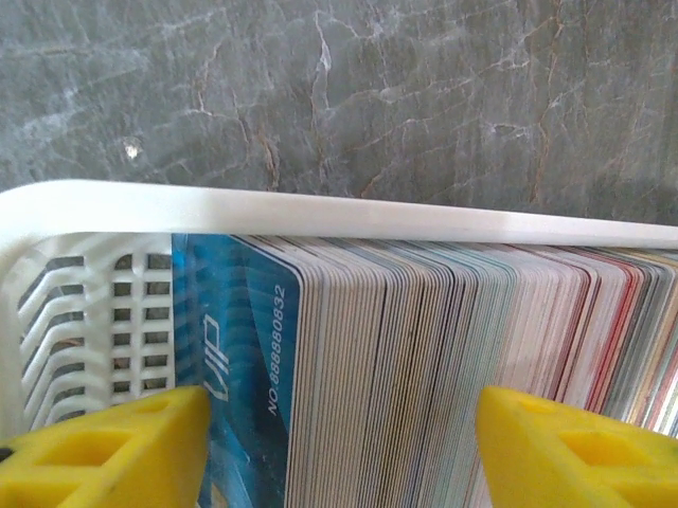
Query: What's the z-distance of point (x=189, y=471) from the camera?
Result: 80mm
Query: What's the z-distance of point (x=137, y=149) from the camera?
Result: 100mm
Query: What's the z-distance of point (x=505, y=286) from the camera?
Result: 89mm
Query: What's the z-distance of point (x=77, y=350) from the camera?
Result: 106mm
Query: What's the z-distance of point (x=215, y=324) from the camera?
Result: 88mm
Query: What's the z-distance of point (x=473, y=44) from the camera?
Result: 132mm
